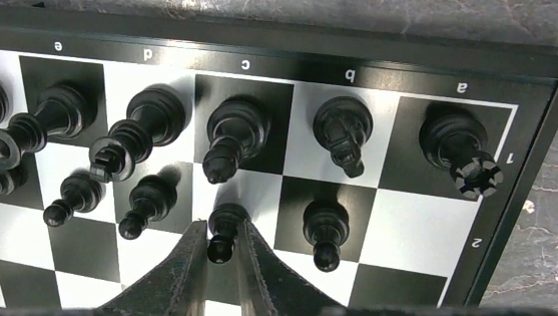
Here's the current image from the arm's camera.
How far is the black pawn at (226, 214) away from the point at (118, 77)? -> About 0.060m.
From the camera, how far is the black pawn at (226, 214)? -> About 0.152m.
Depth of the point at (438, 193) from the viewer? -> About 0.147m.
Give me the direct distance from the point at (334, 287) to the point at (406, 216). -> About 0.040m.
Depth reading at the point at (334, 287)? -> About 0.167m.
